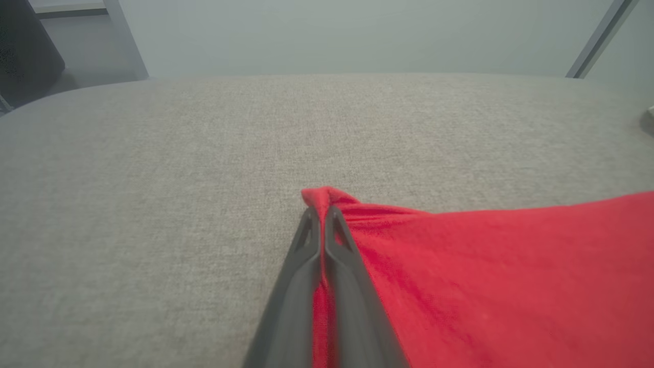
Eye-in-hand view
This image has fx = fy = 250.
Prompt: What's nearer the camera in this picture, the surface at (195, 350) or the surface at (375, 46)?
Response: The surface at (195, 350)

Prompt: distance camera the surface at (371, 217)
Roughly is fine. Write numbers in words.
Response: Four inches

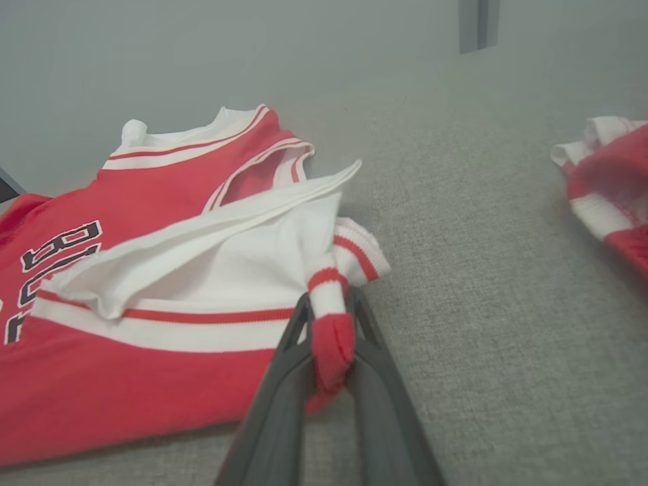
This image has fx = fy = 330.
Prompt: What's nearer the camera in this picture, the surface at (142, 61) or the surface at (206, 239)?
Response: The surface at (206, 239)

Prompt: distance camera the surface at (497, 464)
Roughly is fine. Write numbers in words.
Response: Four inches

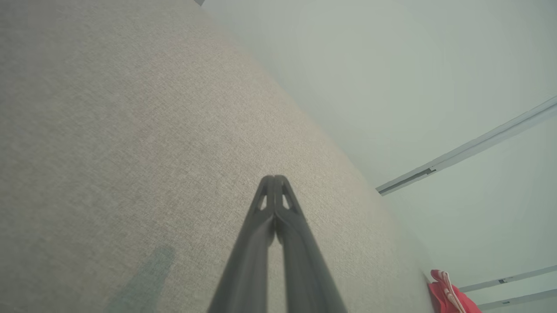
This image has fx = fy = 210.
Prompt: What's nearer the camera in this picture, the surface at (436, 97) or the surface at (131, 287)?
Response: The surface at (131, 287)

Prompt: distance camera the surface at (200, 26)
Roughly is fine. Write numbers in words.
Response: Thirteen inches

